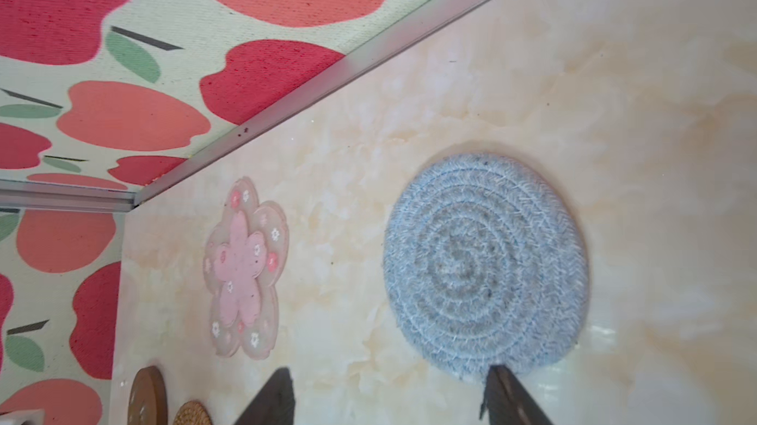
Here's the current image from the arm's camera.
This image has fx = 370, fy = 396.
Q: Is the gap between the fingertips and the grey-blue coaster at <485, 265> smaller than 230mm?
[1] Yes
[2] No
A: [1]
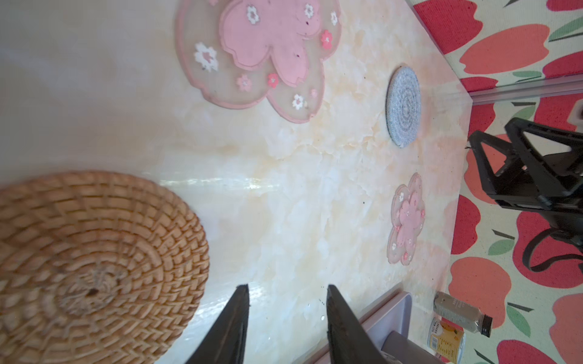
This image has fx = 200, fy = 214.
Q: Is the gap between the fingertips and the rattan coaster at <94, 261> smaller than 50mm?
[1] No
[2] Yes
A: [1]
